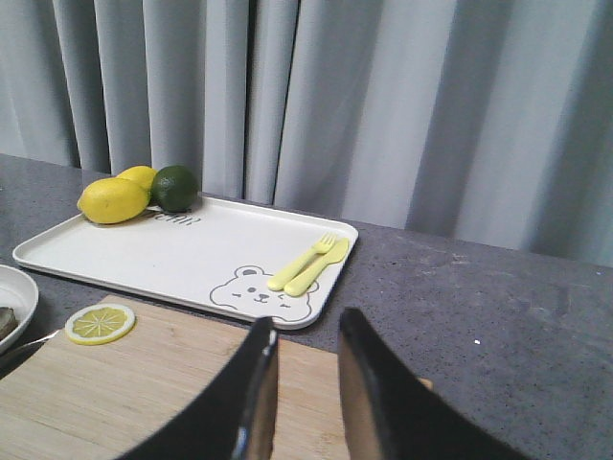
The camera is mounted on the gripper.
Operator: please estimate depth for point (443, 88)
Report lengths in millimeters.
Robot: 654 millimeters
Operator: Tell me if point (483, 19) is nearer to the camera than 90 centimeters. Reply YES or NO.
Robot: YES
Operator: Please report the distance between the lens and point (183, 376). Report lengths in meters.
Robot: 0.385 meters
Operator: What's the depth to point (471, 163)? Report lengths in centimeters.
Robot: 71.2 centimeters
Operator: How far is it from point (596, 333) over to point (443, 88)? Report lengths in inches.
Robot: 14.0 inches
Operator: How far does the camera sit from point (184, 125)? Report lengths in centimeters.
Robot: 80.6 centimeters
